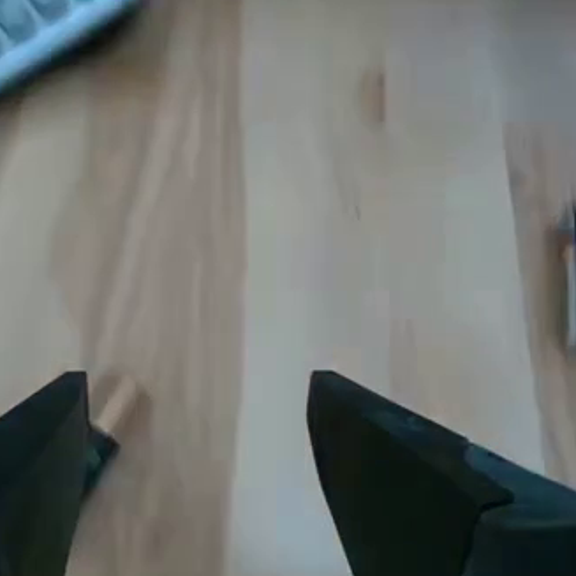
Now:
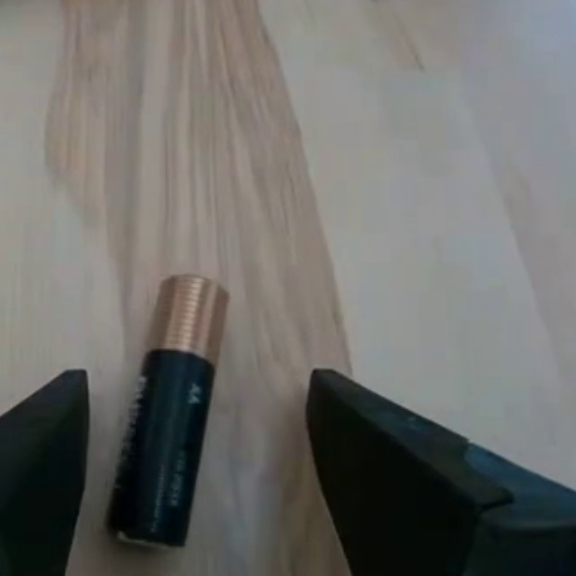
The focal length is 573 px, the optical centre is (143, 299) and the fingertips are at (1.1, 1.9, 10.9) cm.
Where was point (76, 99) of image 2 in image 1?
[82, 205]
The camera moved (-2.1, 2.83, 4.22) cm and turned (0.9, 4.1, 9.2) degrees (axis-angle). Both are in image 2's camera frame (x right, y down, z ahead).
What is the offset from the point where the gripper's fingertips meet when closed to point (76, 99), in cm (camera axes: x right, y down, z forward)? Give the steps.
Match in image 1: (82, 205)
Lens distortion: small
Corrected for the turn = (82, 205) rotated by (-0.9, -4.1, -9.2) degrees = (27, 228)
Shift in y = 228 − 99 = 129 px
Pixels from centre = 228 − 299 = -71 px
Depth = (focal length × move down − pixels from centre × move ahead) ÷ shift = (573 × 2.83 − (-71) × 4.22) ÷ 129 = (1621.59 − (-299.62)) ÷ 129 = 1921.21 ÷ 129 = 14.9 cm
Right of the camera = (x − centre x) × depth ÷ focal length = (76 − 143) × 14.9 ÷ 573 = -1.7 cm
Down from the camera = (y − centre y) × depth ÷ focal length = (99 − 299) × 14.9 ÷ 573 = -5.2 cm
From the fingertips = (right, down, depth) − fingertips = (-1.7, -5.2, 14.9) − (1.1, 1.9, 10.9) = (-2.8, -7.1, 4.0) cm
Between the fingers? no
